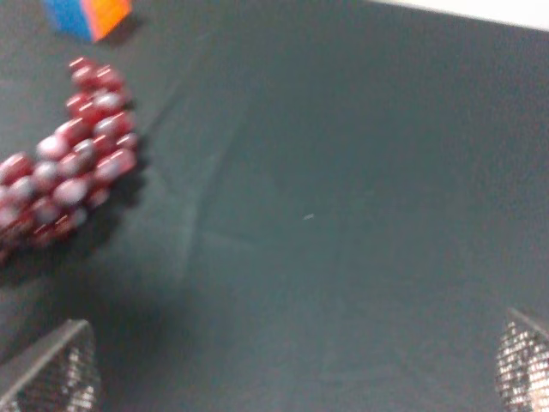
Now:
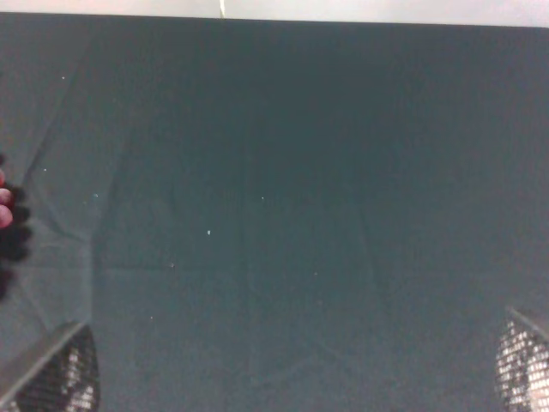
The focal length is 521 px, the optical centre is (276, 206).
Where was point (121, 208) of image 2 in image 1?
[230, 176]
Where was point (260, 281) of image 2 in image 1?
[351, 279]
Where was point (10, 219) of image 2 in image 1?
[132, 164]
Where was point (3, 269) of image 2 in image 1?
[116, 213]
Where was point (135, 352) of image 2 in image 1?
[218, 318]
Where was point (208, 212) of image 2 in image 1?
[313, 197]
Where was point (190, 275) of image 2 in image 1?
[283, 256]
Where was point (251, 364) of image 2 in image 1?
[327, 359]
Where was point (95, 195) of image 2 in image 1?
[209, 158]
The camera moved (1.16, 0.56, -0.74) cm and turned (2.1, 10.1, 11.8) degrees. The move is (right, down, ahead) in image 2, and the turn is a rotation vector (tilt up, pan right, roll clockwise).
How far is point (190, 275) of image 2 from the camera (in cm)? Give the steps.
Same point in image 1: (283, 256)
Lens distortion: small
With the camera's turn undone = (283, 256) rotated by (-2.1, -10.1, -11.8) degrees = (203, 283)
Parallax in x = 203 − 190 = 13 px
Pixels from centre = 203 − 276 = -73 px
Depth = (focal length × move right − pixels from centre × move ahead) ÷ parallax = (521 × 1.16 − (-73) × (-0.74)) ÷ 13 = (604.36 − 54.02) ÷ 13 = 550.34 ÷ 13 = 42.3 cm
